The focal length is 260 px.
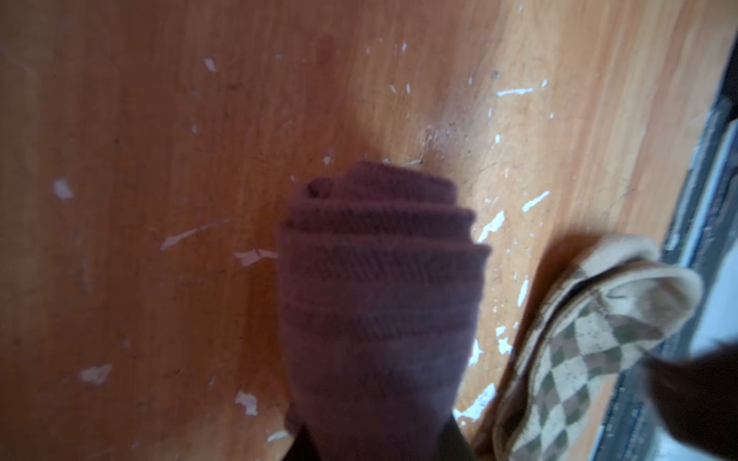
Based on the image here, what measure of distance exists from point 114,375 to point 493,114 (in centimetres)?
15.8

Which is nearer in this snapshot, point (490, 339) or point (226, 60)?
point (226, 60)

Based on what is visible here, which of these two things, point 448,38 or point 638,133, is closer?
point 448,38

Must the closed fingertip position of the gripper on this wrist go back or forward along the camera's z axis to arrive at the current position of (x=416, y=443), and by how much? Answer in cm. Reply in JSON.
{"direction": "back", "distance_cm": 3.9}

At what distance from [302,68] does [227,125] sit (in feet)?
0.091

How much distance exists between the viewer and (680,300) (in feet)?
0.476

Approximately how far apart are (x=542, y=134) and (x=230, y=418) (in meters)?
0.171

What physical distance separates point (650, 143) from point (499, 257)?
0.129 metres

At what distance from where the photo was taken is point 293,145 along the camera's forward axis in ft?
0.273

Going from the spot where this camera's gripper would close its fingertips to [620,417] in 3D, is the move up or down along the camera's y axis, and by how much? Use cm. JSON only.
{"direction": "down", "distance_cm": 11.3}

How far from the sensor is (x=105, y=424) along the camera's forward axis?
0.079 m

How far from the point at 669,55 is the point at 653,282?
0.125 m

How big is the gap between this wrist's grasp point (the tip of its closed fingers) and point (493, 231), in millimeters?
80

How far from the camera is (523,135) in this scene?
0.119 m

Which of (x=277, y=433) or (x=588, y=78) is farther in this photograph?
(x=588, y=78)

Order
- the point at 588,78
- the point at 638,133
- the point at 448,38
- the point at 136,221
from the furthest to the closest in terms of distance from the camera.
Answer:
1. the point at 638,133
2. the point at 588,78
3. the point at 448,38
4. the point at 136,221

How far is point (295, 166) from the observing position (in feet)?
0.278

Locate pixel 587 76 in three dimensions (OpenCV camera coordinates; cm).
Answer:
(10.5, -6.7, 12.8)

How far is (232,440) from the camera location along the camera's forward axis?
95 millimetres

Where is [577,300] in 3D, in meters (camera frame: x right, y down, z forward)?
(0.107, 0.039, 0.137)

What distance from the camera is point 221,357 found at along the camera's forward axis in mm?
88

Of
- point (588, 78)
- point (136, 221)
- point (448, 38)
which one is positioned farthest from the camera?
point (588, 78)

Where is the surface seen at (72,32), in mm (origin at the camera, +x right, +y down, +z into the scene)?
(-71, -41, 61)

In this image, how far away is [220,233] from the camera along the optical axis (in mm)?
80

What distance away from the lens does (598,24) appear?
0.124 m

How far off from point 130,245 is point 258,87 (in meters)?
0.055

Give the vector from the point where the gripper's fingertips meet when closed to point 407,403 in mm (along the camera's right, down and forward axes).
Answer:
(7, -16, -41)
